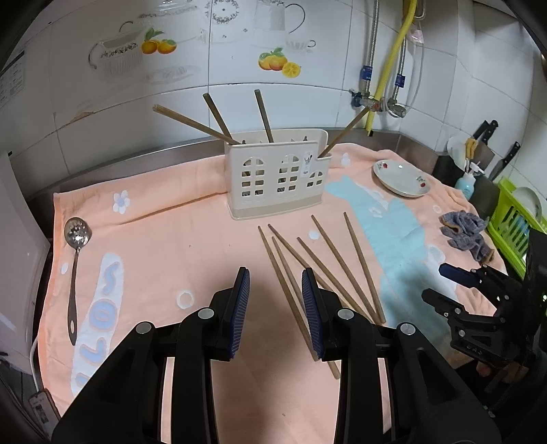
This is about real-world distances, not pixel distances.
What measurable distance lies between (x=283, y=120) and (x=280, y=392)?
493mm

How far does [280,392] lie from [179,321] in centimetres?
14.9

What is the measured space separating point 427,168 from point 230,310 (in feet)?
2.427

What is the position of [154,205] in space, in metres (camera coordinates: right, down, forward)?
(-0.234, -0.030, 0.361)

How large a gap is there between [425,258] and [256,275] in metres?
0.321

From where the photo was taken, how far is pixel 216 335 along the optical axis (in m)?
0.070

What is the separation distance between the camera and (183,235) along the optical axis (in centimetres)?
33.5

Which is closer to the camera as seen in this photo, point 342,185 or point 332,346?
point 332,346

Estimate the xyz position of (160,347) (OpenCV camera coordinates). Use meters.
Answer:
(-0.045, 0.050, 0.063)

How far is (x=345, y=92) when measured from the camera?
0.450 m

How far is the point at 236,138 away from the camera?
0.333 meters

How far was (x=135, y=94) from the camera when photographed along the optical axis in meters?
0.263

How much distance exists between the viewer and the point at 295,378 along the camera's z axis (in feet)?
0.604

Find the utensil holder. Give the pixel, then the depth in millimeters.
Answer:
[277, 174], 341 millimeters

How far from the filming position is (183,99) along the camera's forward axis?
12.51 inches

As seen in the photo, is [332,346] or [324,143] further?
[324,143]

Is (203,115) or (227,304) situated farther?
(203,115)

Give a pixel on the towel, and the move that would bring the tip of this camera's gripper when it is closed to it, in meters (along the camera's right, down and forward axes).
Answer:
(164,239), offset (-0.188, -0.003, 0.193)

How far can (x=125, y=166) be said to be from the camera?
314 millimetres
